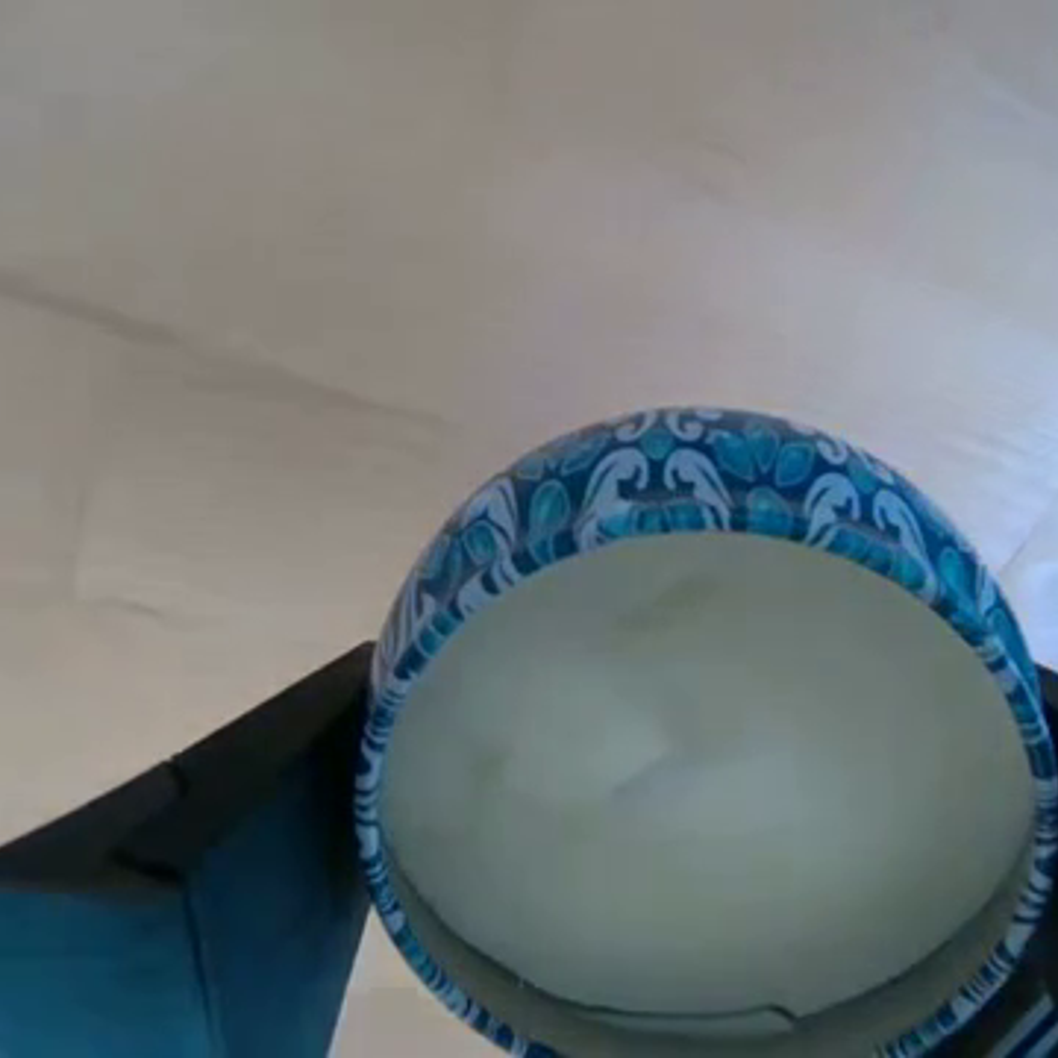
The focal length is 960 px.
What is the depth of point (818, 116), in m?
0.134
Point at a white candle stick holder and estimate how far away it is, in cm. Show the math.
Pixel: (712, 794)
Edge pixels: (365, 733), (1047, 733)
Span in pixels = 1047 - 365 = 682 px
Real span: about 5.6 cm
Depth = focal length * real span / span in pixels = 960 * 5.6 / 682 = 7.9 cm
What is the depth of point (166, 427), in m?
0.141
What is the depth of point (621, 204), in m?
0.136
